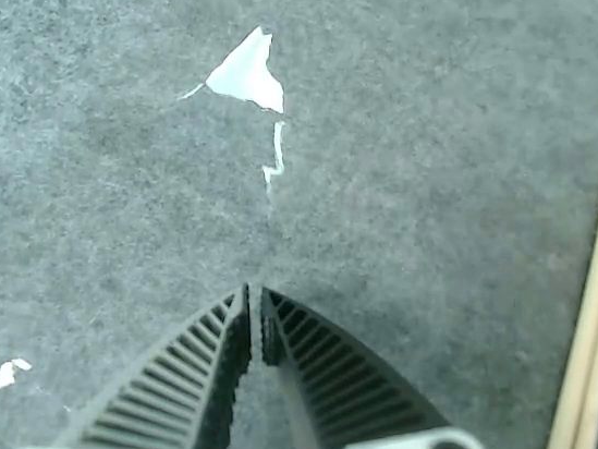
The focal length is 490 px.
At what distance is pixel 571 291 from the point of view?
0.159m

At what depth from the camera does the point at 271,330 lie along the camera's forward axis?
11.5 cm

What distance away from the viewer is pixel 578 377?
0.146 metres

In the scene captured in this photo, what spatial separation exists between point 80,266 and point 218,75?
0.261ft

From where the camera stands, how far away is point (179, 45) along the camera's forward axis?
0.176 m

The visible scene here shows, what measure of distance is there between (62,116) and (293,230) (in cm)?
8.8

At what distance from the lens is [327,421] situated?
0.083 meters

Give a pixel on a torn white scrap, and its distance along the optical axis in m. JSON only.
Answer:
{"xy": [247, 71], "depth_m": 0.174}

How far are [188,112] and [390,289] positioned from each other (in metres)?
0.090

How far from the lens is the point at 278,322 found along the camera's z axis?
0.113 meters

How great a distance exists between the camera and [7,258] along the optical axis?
15.2 cm

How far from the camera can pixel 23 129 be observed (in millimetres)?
164

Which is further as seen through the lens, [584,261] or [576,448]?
[584,261]

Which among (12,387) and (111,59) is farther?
(111,59)

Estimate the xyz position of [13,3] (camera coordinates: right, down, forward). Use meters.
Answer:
(-0.104, -0.081, 0.177)

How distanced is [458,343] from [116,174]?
0.399ft

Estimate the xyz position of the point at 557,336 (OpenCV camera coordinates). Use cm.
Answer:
(8.0, 3.4, 15.5)
